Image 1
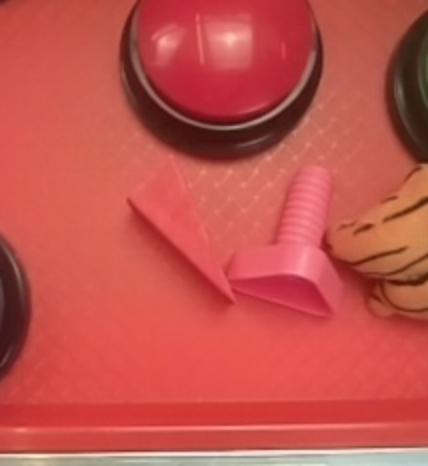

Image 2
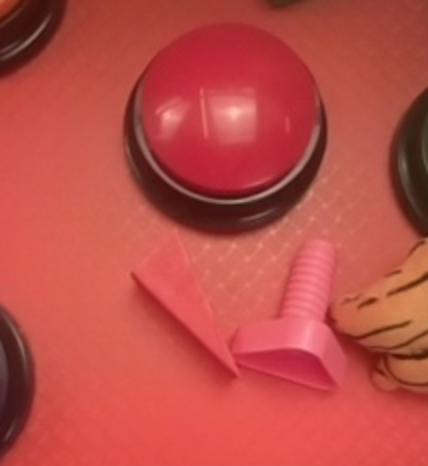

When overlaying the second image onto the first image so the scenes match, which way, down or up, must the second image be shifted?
up

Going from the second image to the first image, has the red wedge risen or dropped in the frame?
risen

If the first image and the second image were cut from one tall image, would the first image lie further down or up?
down

